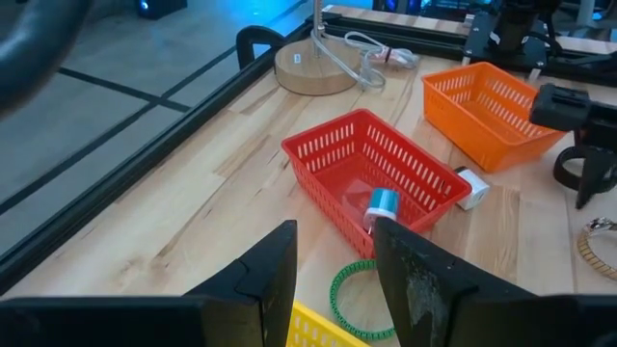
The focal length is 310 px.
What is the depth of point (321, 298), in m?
0.265
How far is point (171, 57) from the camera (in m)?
2.572
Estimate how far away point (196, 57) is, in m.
2.560
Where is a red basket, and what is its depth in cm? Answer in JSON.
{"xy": [354, 157], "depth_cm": 38.1}
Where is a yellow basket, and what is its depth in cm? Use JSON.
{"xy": [313, 333], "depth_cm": 20.4}
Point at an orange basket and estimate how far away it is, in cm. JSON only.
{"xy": [478, 100], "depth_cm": 44.7}
